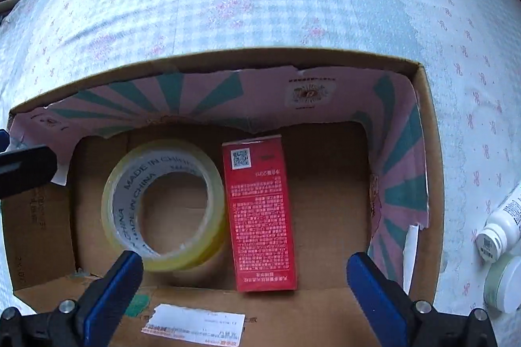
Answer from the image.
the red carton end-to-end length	10.0 cm
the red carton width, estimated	3.9 cm
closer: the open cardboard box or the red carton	the open cardboard box
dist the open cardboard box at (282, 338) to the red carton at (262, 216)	7.6 cm
